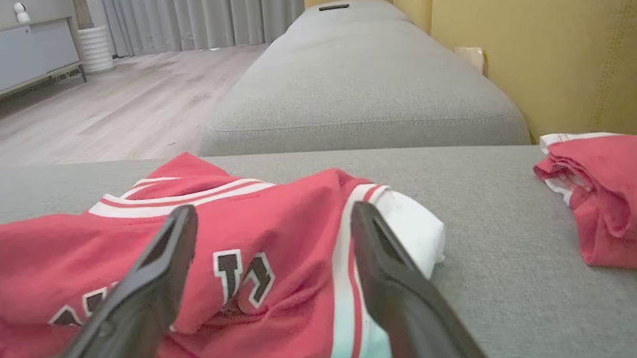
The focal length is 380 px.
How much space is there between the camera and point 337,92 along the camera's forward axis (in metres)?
0.685

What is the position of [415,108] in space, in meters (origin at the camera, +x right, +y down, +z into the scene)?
(0.152, -0.112, 0.630)

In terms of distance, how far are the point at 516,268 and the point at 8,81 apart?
2.806 metres

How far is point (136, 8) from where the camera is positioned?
11.886ft

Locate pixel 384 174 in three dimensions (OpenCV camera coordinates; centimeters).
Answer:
(5.9, -0.4, 36.0)

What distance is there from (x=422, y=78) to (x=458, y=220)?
19.51 inches

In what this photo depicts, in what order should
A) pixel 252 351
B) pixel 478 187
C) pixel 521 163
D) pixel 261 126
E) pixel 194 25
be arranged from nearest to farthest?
pixel 252 351 → pixel 478 187 → pixel 521 163 → pixel 261 126 → pixel 194 25

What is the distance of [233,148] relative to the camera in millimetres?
635

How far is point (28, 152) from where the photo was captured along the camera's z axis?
1.541 metres

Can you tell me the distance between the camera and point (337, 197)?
8.26 inches

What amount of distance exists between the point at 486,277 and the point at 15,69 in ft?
9.355

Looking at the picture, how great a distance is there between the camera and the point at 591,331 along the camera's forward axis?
0.662 ft

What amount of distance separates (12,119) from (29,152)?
74.4 centimetres

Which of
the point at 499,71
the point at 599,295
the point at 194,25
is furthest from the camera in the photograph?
the point at 194,25

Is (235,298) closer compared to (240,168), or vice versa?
(235,298)

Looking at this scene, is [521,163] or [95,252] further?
[521,163]

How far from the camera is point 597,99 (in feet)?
1.791

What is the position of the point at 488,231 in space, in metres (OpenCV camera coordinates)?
(0.115, 0.036, 0.275)

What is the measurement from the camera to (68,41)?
2633mm

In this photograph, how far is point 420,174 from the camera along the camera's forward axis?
0.356 metres

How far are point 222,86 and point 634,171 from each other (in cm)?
227.4

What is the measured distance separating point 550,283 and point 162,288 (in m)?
0.228
